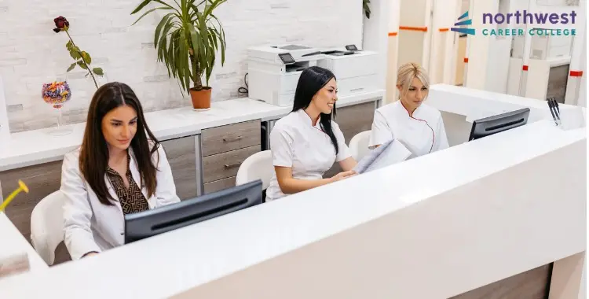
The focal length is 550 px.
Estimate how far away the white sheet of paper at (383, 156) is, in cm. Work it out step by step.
Edge pixels: (354, 168), (409, 150)
Physical span ~ 22.1 cm
Span in pixels = sqrt((409 - 354)**2 + (168 - 150)**2) = 58 px
Depth = focal length * physical span / span in pixels = 550 * 22.1 / 58 = 209.6 cm
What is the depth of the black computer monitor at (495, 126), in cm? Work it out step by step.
Edge pixels: (470, 131), (529, 113)
Physical span ~ 26.3 cm
Span in pixels = sqrt((529 - 470)**2 + (131 - 113)**2) = 62 px
Depth = focal length * physical span / span in pixels = 550 * 26.3 / 62 = 233.3 cm
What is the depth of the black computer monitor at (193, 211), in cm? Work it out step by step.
Edge pixels: (124, 230), (263, 190)
Physical span ~ 37.8 cm
Span in pixels = sqrt((263 - 124)**2 + (230 - 190)**2) = 145 px
Depth = focal length * physical span / span in pixels = 550 * 37.8 / 145 = 143.4 cm
